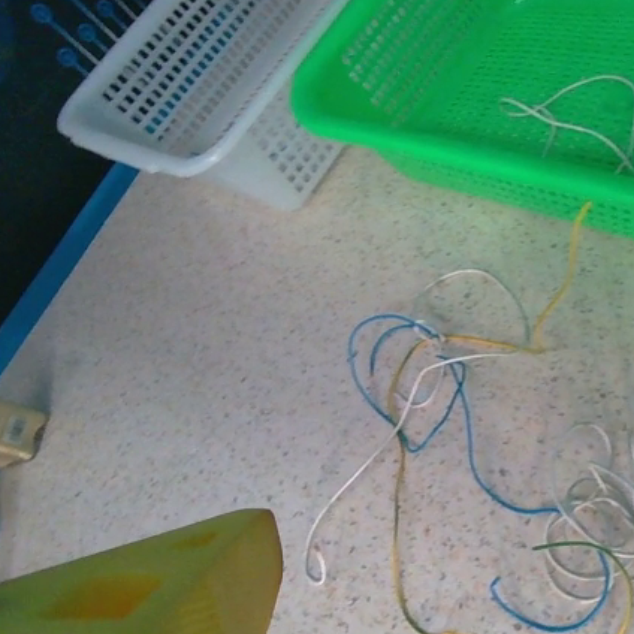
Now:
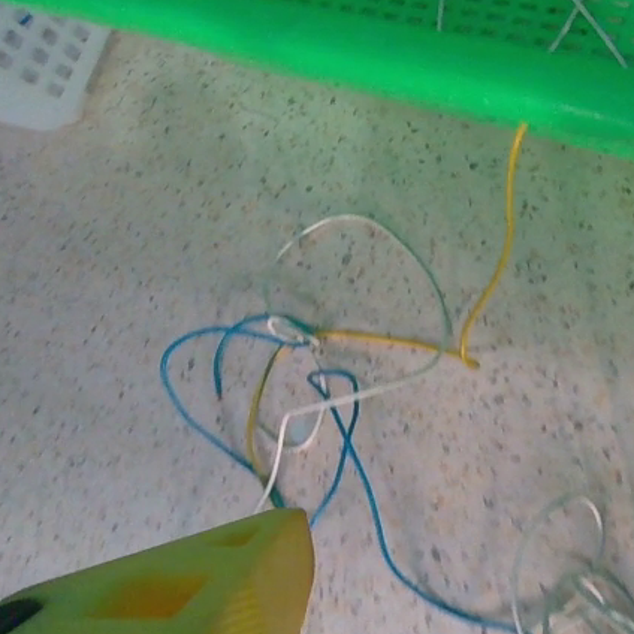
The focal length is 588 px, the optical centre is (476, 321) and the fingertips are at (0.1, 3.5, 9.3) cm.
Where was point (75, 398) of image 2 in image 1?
[272, 372]
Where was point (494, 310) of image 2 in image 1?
[557, 327]
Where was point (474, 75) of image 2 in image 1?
[556, 177]
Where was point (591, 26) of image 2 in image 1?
[632, 171]
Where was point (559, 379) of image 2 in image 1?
[593, 368]
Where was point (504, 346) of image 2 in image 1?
[561, 348]
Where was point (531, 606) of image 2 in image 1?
[561, 503]
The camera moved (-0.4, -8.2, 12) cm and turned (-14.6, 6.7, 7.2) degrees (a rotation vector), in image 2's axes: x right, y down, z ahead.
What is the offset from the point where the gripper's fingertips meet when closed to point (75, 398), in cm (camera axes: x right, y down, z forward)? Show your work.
In image 1: (272, 372)
Lens distortion: small
Without the rotation = (272, 372) rotated by (14.6, -6.7, -7.2) degrees = (189, 251)
Disparity in y = 251 - 398 = -147 px
Pixels from centre = 251 - 321 = -70 px
Depth = (focal length · move down - pixels from centre · move ahead) / disparity = (588 · (-8.2) - (-70) · 12) / (-147) = (-4821.6 - (-840)) / (-147) = -3981.6 / (-147) = 27.1 cm
Right of the camera ≈ -18.7 cm
Down from the camera ≈ 3.6 cm
From the fingertips = (right, down, depth) - fingertips = (-18.7, 3.6, 27.1) - (0.1, 3.5, 9.3) = (-18.8, 0.1, 17.8) cm
Between the fingers? no
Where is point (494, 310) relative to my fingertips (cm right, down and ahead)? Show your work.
In image 1: (557, 327)
Lens distortion: small
Without the rotation = (557, 327) rotated by (14.6, -6.7, -7.2) degrees = (480, 169)
Disparity in y = 169 - 310 = -141 px
Pixels from centre = 169 - 321 = -152 px
Depth = (focal length · move down - pixels from centre · move ahead) / disparity = (588 · (-8.2) - (-152) · 12) / (-141) = (-4821.6 - (-1824)) / (-141) = -2997.6 / (-141) = 21.3 cm
Right of the camera = (x - centre x) · depth / focal length = (494 - 476) · 21.3 / 588 = 0.7 cm
Down from the camera = (y - centre y) · depth / focal length = (310 - 321) · 21.3 / 588 = -0.4 cm
From the fingertips = (right, down, depth) - fingertips = (0.7, -0.4, 21.3) - (0.1, 3.5, 9.3) = (0.6, -3.9, 12.0) cm
Between the fingers? no
